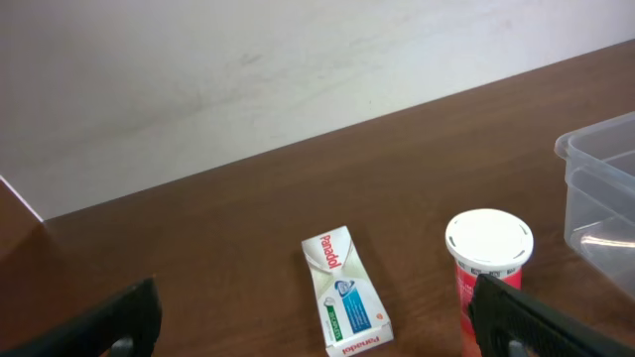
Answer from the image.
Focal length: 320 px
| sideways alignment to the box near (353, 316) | 2.8 centimeters right |
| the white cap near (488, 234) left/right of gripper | right |
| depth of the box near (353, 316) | 24.9 centimeters |
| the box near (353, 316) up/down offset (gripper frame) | 13.3 centimeters down |
